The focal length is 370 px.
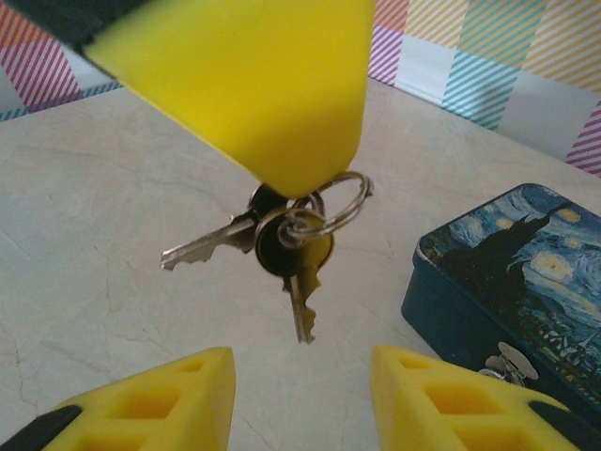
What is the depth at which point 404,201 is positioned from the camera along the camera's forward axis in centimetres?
38.2

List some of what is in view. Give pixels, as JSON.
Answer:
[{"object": "brass key", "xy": [299, 268]}, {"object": "silver key", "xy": [202, 244]}]

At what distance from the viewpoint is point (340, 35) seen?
4.4 centimetres

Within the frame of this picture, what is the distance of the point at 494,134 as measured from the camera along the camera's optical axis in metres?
0.471

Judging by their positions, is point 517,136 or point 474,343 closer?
point 474,343

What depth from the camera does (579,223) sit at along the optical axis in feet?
0.813

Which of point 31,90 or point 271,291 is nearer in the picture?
point 271,291

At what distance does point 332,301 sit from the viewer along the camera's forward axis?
0.298 meters

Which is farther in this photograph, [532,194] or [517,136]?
[517,136]

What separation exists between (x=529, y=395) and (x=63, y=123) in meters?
0.612

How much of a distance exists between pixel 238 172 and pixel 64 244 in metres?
0.190

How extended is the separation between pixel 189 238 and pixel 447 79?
40.7 centimetres

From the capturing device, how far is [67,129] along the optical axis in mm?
507

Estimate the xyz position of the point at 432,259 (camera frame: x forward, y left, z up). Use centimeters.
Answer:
(22.9, -8.5, -2.1)

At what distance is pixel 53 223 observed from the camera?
0.371 metres

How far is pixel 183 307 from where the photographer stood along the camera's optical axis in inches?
11.67

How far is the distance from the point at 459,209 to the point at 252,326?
9.39 inches

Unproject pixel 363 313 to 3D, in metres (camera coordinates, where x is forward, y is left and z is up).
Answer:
(0.289, -0.053, -0.068)
